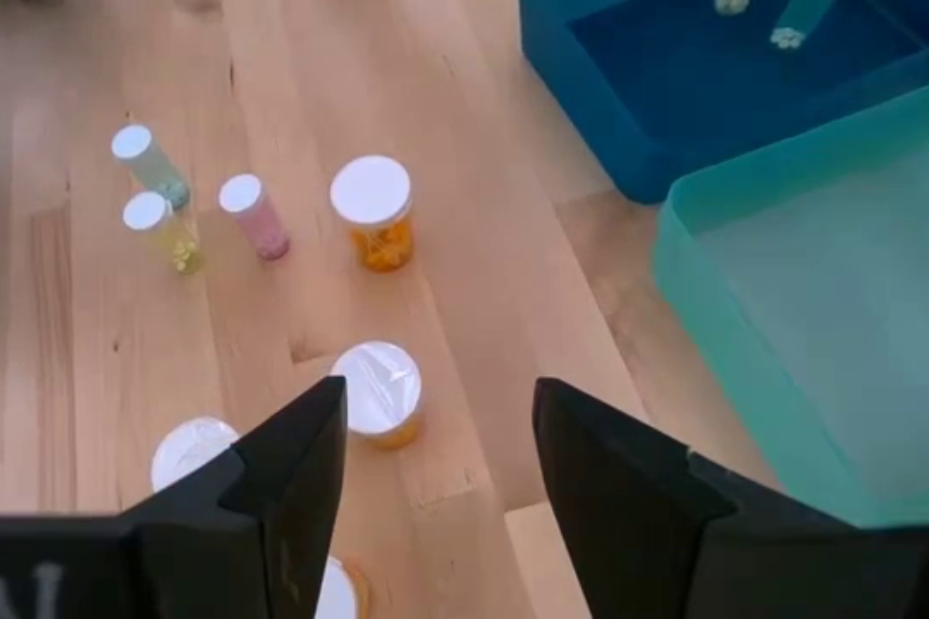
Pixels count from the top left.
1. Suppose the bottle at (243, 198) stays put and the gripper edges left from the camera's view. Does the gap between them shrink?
yes
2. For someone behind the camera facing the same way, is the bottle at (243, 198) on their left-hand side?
yes
